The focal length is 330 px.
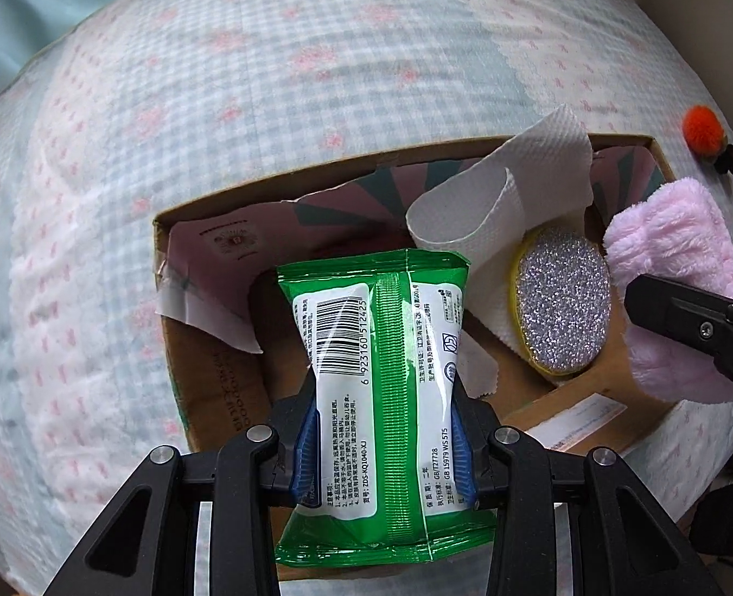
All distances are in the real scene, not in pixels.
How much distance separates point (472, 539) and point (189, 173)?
314 mm

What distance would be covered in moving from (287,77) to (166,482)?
1.115 feet

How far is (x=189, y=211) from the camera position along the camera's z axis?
0.450 feet

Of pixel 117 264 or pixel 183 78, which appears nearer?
pixel 117 264

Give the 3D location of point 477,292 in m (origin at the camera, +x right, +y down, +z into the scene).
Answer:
(0.069, -0.003, 0.200)

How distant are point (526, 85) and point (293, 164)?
0.27 metres

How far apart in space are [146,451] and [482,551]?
0.27 metres

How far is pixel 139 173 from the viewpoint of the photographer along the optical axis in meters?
0.25

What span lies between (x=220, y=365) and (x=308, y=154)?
7.14 inches

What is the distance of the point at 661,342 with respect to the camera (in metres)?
0.09

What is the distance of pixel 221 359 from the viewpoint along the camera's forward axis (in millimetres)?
168

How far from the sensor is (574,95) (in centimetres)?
28.8

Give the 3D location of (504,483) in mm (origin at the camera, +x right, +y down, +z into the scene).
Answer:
(33, 46, 68)

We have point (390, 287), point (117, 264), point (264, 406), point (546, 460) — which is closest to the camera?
point (546, 460)

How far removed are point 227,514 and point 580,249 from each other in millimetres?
248

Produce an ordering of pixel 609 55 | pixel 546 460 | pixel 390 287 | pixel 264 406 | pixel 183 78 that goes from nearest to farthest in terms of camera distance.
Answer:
pixel 546 460
pixel 390 287
pixel 264 406
pixel 183 78
pixel 609 55

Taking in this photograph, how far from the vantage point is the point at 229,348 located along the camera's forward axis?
0.585 feet

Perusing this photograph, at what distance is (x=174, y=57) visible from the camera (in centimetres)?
28.4

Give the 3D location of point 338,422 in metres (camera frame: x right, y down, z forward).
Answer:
(-0.009, 0.038, 0.097)

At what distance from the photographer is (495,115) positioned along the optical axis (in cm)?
27.3

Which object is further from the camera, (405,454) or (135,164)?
(135,164)

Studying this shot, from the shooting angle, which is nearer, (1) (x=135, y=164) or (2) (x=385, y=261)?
(2) (x=385, y=261)

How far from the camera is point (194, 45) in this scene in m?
0.29
